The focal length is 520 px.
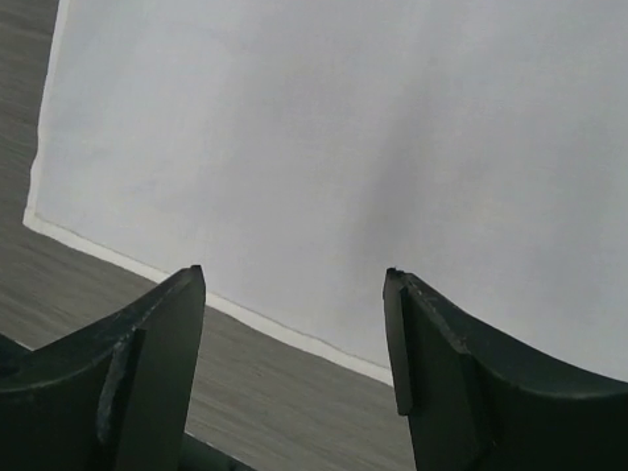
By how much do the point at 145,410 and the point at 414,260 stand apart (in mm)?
222

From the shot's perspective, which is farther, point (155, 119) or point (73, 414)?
point (155, 119)

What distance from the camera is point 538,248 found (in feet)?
0.920

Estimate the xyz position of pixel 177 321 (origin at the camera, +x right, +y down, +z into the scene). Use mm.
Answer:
(-31, 20, 118)

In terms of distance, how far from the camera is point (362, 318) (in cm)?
31.1

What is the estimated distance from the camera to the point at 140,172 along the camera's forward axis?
34.4 cm

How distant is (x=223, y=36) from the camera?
0.320 meters

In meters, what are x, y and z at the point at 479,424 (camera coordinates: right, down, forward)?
(0.025, 0.028, 0.077)

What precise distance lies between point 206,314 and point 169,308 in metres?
0.234

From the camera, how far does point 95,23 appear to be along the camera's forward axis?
34.5 centimetres

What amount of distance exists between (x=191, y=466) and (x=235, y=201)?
185 millimetres

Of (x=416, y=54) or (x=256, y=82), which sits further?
(x=256, y=82)

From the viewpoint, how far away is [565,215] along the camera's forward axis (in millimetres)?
275

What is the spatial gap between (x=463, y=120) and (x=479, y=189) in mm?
39

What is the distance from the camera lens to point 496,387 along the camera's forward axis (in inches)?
2.78

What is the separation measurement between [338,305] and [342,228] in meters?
0.046

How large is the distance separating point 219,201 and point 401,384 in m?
0.218

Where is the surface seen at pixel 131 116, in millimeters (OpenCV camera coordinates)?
(-123, -80, 343)

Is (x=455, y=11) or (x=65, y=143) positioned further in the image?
(x=65, y=143)

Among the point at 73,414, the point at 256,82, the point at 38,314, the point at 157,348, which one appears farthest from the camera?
the point at 38,314

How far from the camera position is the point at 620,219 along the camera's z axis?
26.8cm

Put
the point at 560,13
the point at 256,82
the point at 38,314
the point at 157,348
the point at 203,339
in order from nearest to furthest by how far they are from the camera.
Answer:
1. the point at 157,348
2. the point at 560,13
3. the point at 256,82
4. the point at 203,339
5. the point at 38,314

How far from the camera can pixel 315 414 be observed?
0.324 meters
